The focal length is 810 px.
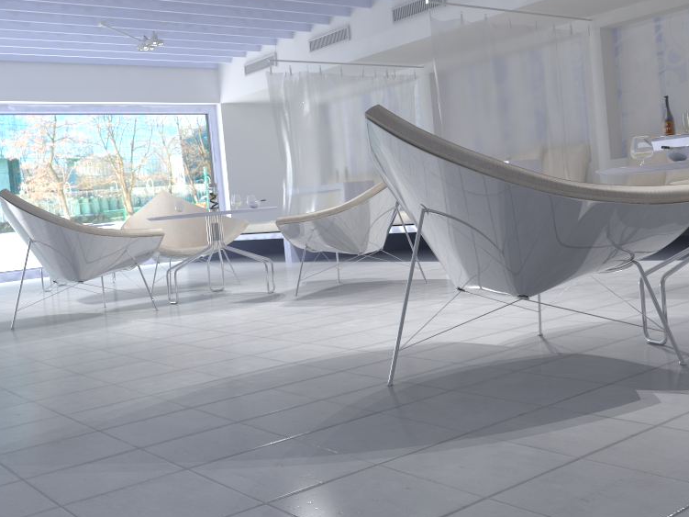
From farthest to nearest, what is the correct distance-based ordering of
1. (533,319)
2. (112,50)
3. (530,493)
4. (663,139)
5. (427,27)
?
(112,50)
(427,27)
(663,139)
(533,319)
(530,493)

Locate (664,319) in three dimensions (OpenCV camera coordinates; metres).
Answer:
(0.85, 0.16, 2.17)

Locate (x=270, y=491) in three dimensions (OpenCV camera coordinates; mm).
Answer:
(-132, 413, 1460)

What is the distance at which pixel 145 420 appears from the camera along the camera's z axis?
2075 mm

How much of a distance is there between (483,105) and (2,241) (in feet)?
23.2

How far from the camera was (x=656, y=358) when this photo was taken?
7.37ft

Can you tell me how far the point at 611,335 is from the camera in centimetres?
264

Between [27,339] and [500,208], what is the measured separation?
2734 millimetres

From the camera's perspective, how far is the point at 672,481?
1333 mm

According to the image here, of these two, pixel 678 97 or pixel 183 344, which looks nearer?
pixel 183 344

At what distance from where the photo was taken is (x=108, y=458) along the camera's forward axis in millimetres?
1761

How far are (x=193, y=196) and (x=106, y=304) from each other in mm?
7160

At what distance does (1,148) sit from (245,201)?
3.27 metres

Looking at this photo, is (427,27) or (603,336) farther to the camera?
(427,27)

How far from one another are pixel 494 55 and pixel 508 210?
4.78 metres

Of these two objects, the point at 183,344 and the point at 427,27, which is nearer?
the point at 183,344

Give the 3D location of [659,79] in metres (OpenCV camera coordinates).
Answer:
(2.74, -1.56, 7.03)

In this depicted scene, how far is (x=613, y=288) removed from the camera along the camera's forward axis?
380 centimetres

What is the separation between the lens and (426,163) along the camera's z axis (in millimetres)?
2080

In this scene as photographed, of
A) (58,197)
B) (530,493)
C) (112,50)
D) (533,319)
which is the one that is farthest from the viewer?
(58,197)

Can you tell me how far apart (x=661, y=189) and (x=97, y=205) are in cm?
1038

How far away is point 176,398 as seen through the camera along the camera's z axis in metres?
2.30

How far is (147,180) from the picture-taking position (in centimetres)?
1189
